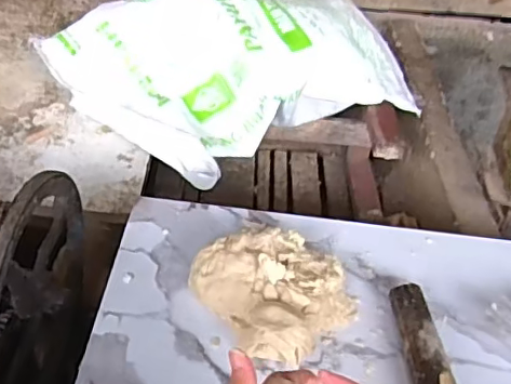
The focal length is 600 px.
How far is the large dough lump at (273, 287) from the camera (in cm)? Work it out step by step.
Endpoints: (216, 239), (311, 353)
Physical span ≈ 15.1 cm
Span in the image = sqrt((311 - 216)^2 + (353 - 239)^2) = 148 px
Depth = focal length * physical span / span in the image = 600 * 15.1 / 148 = 61.2 cm
